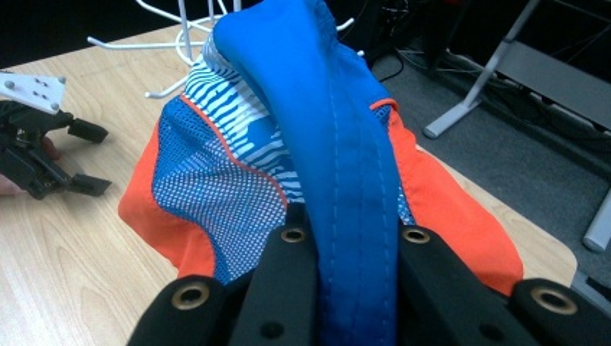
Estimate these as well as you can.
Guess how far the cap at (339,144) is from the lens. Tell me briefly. 7.7 cm or so.
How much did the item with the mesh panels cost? Can't tell from the photo.
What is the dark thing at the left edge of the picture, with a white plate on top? It looks like another black robotic gripper with its jaws open.
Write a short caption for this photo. Gripper holding colorful fabric above a table
